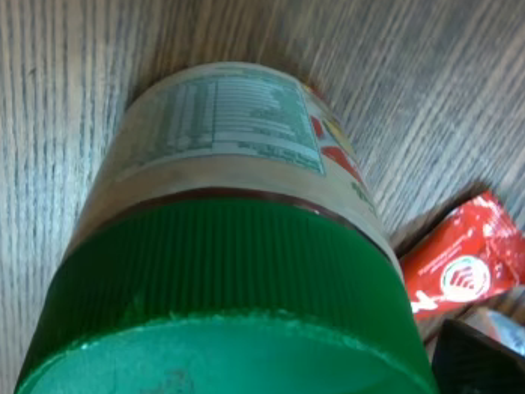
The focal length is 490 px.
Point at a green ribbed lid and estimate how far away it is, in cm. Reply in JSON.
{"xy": [227, 327], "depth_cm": 5.9}
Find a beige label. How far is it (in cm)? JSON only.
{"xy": [230, 127], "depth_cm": 9.4}
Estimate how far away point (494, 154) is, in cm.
13.8
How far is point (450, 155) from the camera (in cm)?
13.9
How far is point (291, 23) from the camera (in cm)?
12.1
